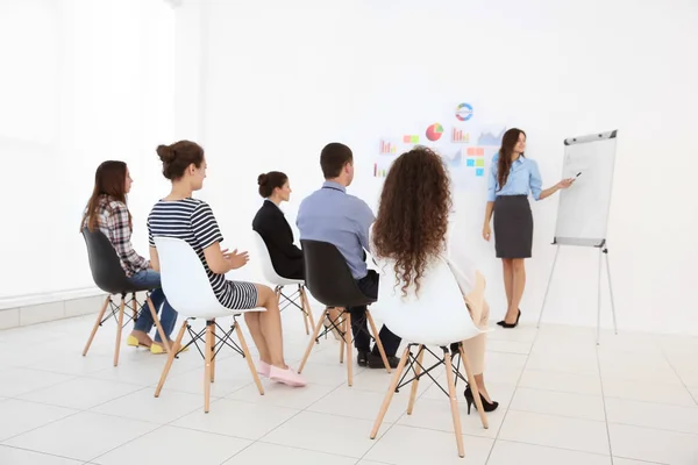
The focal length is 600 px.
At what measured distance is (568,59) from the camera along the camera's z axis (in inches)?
187

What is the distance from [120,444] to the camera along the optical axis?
215 centimetres

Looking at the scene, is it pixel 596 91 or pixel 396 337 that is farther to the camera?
pixel 596 91

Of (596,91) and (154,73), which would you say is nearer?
(596,91)

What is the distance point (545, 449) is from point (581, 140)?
288 cm

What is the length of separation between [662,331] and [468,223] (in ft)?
5.54

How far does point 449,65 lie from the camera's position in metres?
5.08

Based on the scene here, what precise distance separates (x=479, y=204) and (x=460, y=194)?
7.3 inches

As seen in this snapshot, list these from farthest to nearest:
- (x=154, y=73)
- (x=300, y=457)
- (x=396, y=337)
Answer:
(x=154, y=73)
(x=396, y=337)
(x=300, y=457)

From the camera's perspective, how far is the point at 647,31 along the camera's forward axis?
454 cm

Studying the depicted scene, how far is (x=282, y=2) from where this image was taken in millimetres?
5695

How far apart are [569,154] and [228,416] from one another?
3.27 metres

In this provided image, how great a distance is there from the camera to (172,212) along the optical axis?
262 cm

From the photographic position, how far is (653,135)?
4.54m

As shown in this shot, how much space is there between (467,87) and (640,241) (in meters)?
1.84

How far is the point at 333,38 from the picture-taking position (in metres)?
5.48

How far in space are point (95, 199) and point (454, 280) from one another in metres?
2.18

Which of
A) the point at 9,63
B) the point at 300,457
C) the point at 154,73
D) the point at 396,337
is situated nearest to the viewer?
the point at 300,457

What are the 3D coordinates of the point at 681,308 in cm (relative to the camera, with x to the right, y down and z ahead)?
(248, 57, 448)

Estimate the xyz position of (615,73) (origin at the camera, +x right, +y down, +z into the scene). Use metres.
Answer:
(2.06, -1.22, 4.62)

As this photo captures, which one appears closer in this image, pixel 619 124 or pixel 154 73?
pixel 619 124

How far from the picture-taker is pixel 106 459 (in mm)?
2018

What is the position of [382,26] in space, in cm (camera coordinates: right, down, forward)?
(29, -182, 530)
